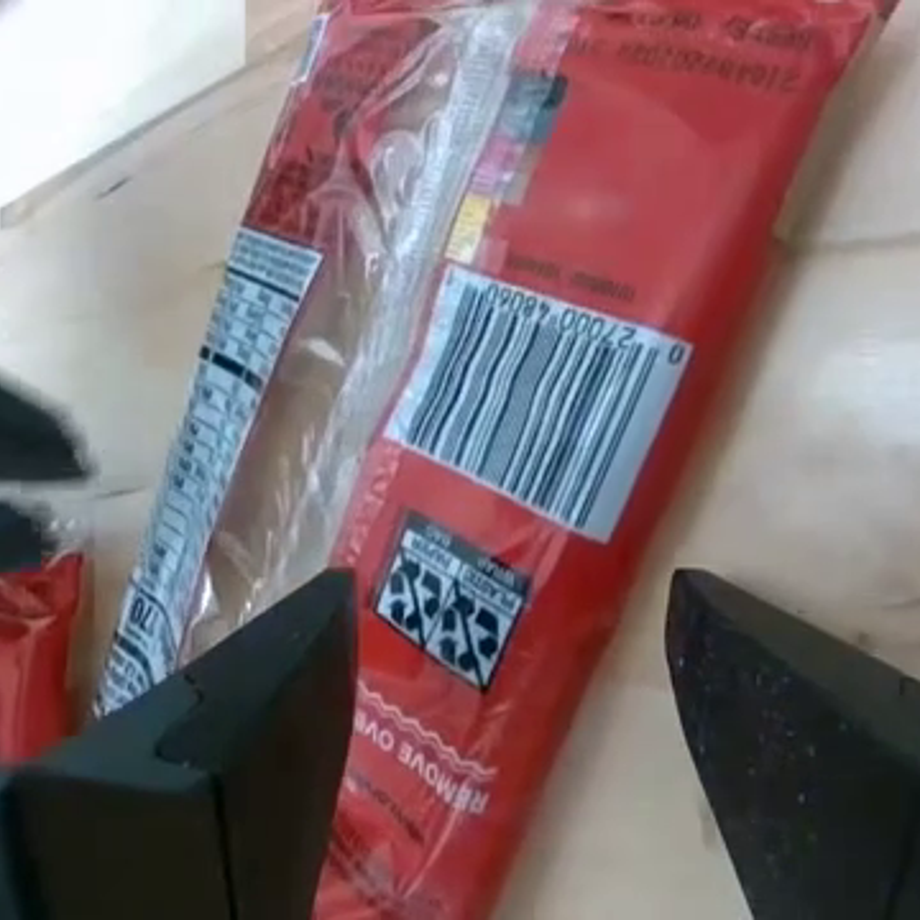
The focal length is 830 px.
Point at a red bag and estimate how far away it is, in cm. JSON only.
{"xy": [609, 251], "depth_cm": 11.0}
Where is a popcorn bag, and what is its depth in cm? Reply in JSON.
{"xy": [499, 267], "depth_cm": 12.0}
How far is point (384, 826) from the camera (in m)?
0.121
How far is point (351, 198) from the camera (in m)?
0.140
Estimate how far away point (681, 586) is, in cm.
10.2
